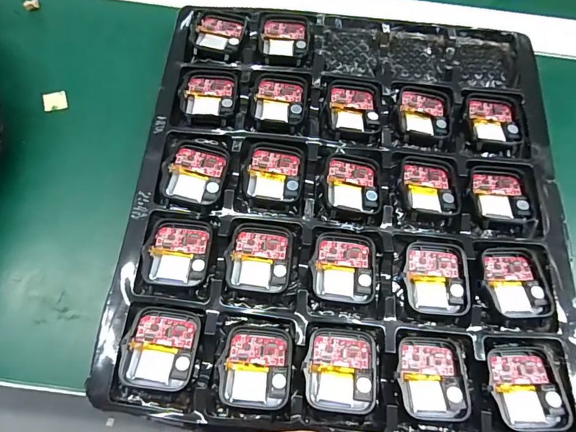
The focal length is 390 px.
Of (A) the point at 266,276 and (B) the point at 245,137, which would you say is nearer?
(A) the point at 266,276

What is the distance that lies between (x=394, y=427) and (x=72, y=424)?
2.846 ft

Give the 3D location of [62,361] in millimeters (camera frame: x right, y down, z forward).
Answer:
(-134, 87, 225)

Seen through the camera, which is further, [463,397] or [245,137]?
[245,137]

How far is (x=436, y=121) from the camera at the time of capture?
0.268m

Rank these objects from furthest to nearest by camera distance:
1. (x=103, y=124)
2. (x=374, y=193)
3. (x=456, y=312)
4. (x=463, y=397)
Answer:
(x=103, y=124)
(x=374, y=193)
(x=456, y=312)
(x=463, y=397)

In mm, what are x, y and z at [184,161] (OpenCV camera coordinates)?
(-67, -34, 248)

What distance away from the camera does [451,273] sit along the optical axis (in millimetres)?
229

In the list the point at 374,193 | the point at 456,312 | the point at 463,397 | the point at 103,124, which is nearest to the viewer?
the point at 463,397

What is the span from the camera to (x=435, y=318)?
22.1cm

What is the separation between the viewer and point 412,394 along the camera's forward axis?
204 mm

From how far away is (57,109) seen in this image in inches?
11.32

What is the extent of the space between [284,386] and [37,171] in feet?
0.719

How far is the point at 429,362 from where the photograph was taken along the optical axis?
0.212 m

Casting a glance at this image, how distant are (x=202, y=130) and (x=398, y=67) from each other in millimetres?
152

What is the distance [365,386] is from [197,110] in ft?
0.662

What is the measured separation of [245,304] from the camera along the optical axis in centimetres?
22.6

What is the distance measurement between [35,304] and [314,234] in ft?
0.582

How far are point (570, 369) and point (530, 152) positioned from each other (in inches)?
5.42

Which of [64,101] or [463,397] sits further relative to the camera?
[64,101]

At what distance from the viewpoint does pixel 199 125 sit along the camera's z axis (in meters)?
0.263

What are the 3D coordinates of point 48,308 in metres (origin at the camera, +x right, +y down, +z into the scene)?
(-0.149, 0.058, 0.235)

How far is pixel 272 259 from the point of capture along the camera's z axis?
231mm
